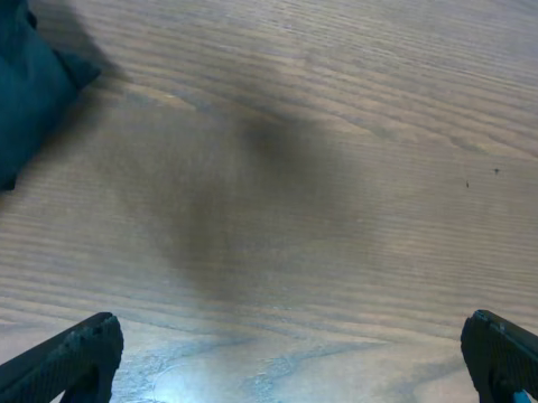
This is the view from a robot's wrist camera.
The distance from the gripper fingertips to the dark garment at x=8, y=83 is what? Answer: 8.6 in
